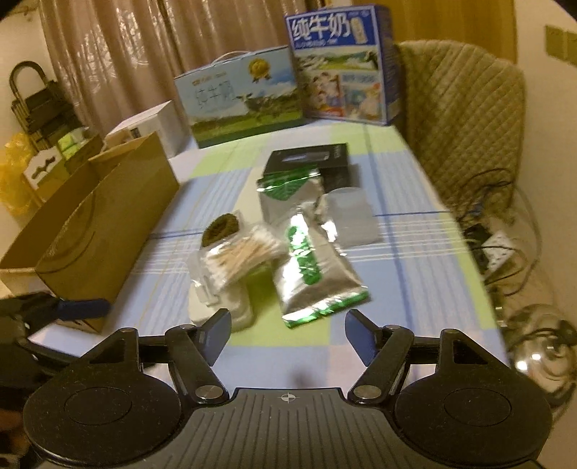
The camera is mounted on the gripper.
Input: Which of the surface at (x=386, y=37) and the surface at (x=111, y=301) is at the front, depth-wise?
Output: the surface at (x=111, y=301)
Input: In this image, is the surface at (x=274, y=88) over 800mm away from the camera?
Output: no
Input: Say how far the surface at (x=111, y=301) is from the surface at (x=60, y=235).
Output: 120mm
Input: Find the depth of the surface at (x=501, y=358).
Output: 171mm
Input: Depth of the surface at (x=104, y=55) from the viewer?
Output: 1070mm
